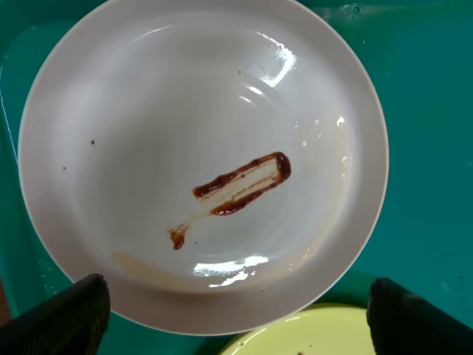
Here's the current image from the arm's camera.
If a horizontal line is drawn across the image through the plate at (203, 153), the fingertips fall below it.
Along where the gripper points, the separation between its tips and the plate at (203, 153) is 9.3 cm.
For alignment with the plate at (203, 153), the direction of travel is left.
